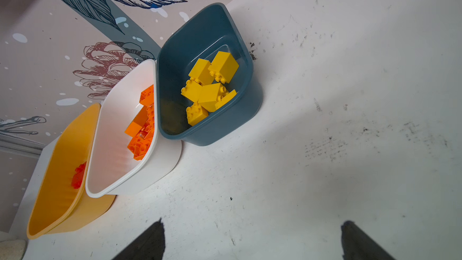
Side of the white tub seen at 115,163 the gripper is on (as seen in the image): right
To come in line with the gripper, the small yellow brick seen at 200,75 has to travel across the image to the right.
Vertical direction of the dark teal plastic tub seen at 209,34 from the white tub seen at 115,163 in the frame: up
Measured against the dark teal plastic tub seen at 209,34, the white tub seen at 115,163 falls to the left in the image.
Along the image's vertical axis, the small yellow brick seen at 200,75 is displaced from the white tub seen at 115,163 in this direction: up.
